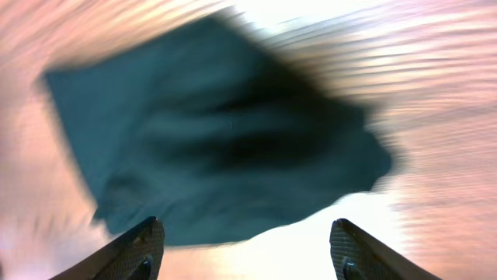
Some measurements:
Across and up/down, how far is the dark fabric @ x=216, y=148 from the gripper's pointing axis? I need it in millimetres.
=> 32 left / 46 down
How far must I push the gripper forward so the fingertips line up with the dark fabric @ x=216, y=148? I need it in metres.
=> 0.159
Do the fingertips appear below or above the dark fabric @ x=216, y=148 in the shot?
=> below
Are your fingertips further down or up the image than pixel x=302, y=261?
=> up
